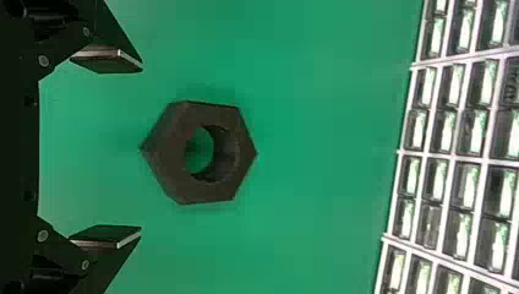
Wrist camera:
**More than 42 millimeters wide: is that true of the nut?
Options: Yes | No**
Yes

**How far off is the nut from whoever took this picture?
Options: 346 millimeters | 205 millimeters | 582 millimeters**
205 millimeters

